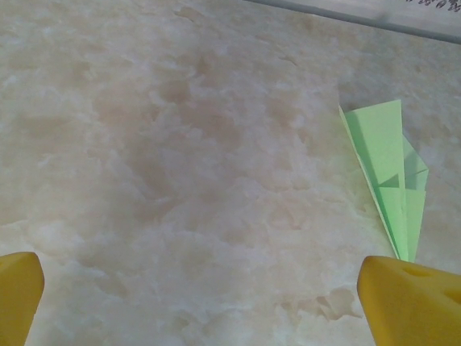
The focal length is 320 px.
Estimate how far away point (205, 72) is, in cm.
39.9
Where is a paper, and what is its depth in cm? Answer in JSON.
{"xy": [395, 172], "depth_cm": 34.0}
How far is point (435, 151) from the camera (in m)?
0.42
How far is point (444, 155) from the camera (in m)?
0.42
